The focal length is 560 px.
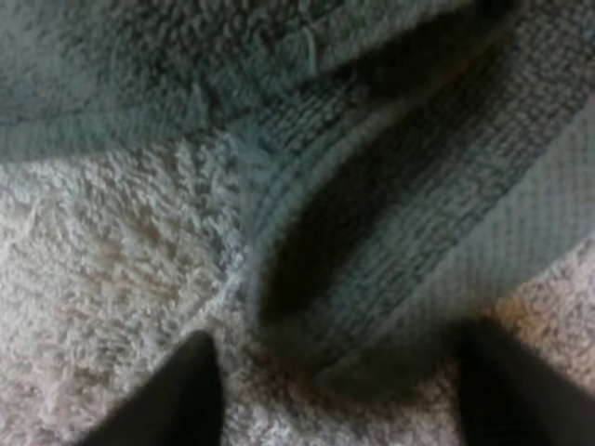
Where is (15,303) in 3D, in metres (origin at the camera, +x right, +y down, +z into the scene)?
(-0.066, 0.016, 0.127)

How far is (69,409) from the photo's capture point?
0.430 ft

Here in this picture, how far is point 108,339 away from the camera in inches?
5.00

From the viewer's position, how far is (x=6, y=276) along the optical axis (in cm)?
12.5

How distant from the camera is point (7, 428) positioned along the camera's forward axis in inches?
5.22

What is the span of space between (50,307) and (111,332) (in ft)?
0.047

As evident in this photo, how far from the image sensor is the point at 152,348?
12.5cm

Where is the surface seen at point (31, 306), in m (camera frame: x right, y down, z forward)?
(-0.062, 0.016, 0.127)

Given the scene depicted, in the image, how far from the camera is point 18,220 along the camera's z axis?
4.74 inches

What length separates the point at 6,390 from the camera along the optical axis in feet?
0.433

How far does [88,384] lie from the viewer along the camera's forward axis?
0.426 feet

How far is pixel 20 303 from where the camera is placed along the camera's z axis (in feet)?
0.417

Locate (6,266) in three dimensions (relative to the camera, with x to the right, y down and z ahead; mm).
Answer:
(-66, 7, 124)

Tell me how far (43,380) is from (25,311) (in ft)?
0.055
